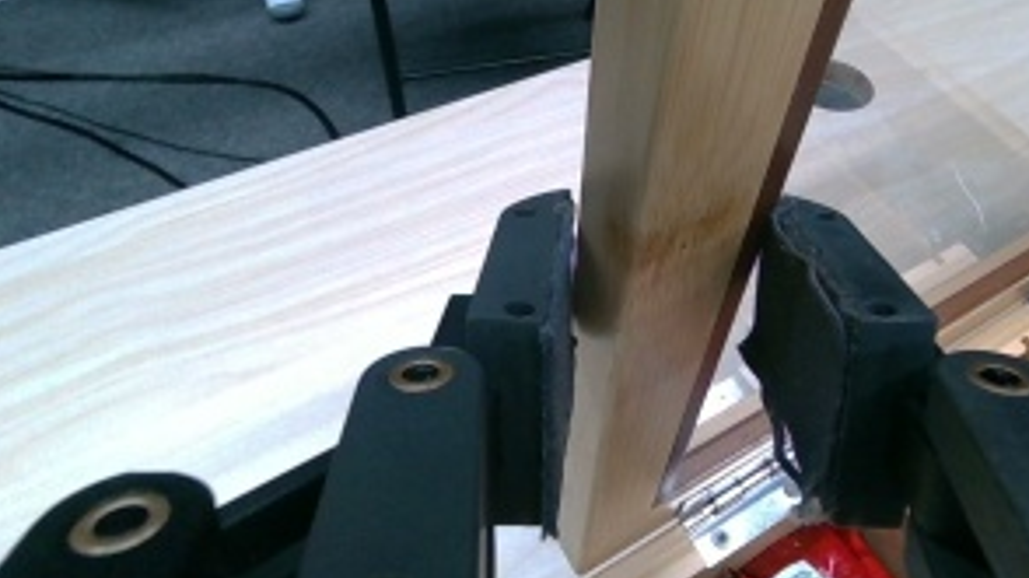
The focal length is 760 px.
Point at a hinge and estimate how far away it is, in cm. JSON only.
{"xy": [747, 499], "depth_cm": 19.0}
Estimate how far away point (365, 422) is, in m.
0.065
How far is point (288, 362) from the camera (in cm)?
29.2
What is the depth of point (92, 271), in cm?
31.6
